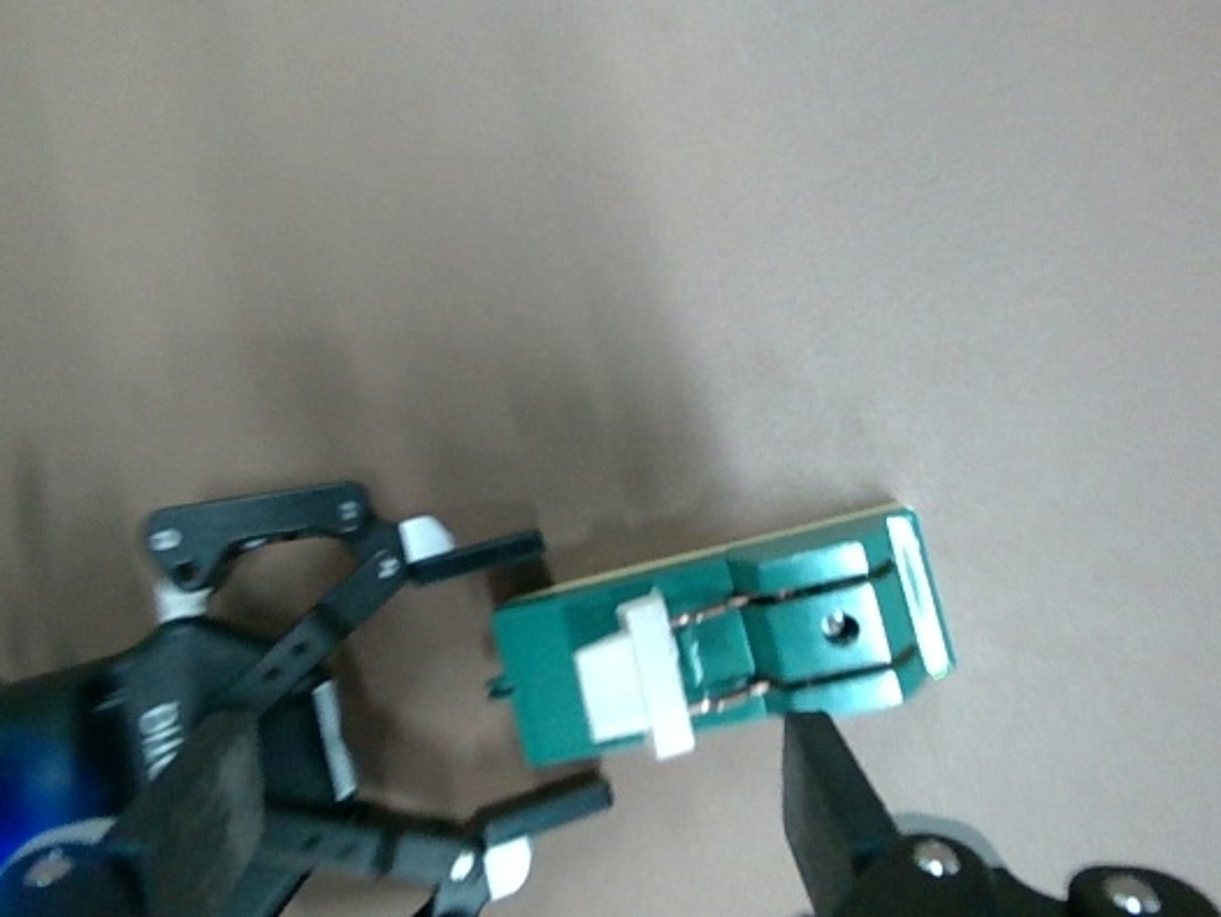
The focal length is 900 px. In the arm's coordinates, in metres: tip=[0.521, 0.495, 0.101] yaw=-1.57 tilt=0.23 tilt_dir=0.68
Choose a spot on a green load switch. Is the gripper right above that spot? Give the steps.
Green load switch: pixel (815, 618)
Going straight down, the gripper lands at: (576, 653)
Gap right in the image ~ 0.061 m
Gap up in the image ~ 0.012 m
Image right, in the arm's axes = (cos(yaw), sin(yaw)) = (cos(-1.57), sin(-1.57)) = (0.001, -1.000)
Image up, in the arm's axes = (-sin(yaw), cos(yaw)) = (1.000, 0.001)
Move = gap right * image right + gap up * image up = 0.061 * (0.001, -1.000) + 0.012 * (1.000, 0.001) = (0.012, -0.061) m
Target = tip + move = (0.521, 0.495) + (0.012, -0.061) = (0.533, 0.434) m
Length of the move = sqrt(0.012**2 + (-0.061)**2) = 0.062 m
Lined up (within 0.02 m)? 0.062 >= 0.02, so no
